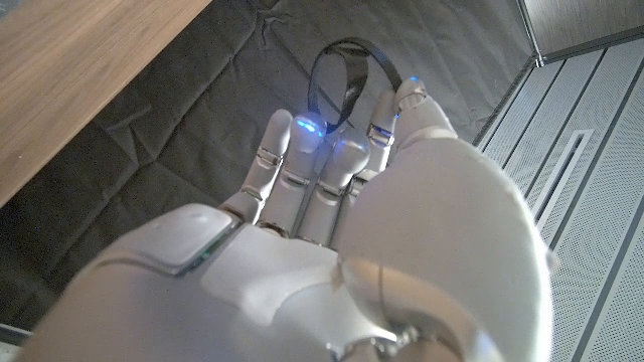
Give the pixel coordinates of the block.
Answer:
I can't find the block in this picture.
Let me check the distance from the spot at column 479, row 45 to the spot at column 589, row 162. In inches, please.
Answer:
Around 41.5 in, point to point.
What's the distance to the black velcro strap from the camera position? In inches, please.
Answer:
Roughly 24.5 in from the viewpoint.
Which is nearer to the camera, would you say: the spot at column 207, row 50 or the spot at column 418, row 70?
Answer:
I'd say the spot at column 207, row 50.
